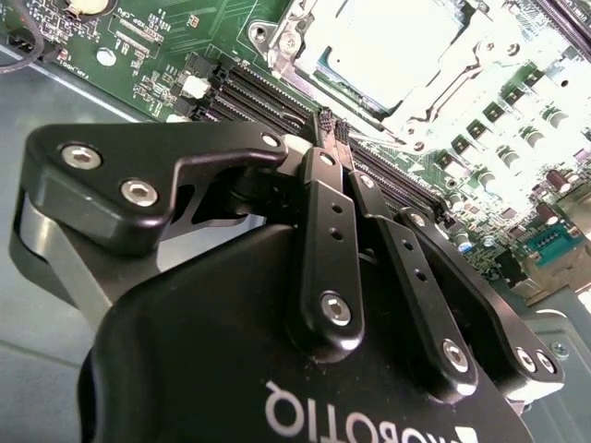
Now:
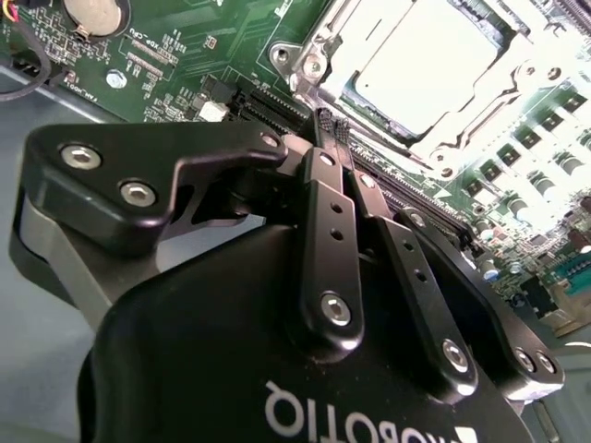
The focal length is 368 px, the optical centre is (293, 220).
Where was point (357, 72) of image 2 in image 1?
[330, 48]
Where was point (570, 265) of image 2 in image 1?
[540, 238]
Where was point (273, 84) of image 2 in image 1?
[253, 61]
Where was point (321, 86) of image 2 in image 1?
[296, 61]
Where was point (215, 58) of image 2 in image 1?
[198, 36]
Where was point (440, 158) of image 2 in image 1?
[410, 131]
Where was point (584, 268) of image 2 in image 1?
[552, 240]
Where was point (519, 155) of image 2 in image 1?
[485, 128]
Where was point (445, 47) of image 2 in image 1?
[410, 24]
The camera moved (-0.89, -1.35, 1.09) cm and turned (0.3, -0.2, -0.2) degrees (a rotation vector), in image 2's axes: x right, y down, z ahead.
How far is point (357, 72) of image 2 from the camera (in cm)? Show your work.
In image 1: (330, 48)
Lens distortion: small
Without the rotation = (330, 48) rotated by (-0.3, 0.2, 0.2) degrees = (332, 50)
Parallax in x = 332 - 357 = -25 px
Pixels from centre = 332 - 293 = 39 px
Depth = (focal length · move right - pixels from centre · move ahead) / parallax = (368 · (-0.89) - 39 · 1.09) / (-25) = (-327.52 - 42.51) / (-25) = -370.03 / (-25) = 14.8 cm
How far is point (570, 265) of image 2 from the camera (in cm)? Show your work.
In image 1: (540, 238)
Lens distortion: small
Without the rotation = (540, 238) rotated by (-0.3, 0.2, 0.2) degrees = (542, 241)
Parallax in x = 542 - 570 = -28 px
Pixels from centre = 542 - 293 = 249 px
Depth = (focal length · move right - pixels from centre · move ahead) / parallax = (368 · (-0.89) - 249 · 1.09) / (-28) = (-327.52 - 271.41) / (-28) = -598.93 / (-28) = 21.4 cm
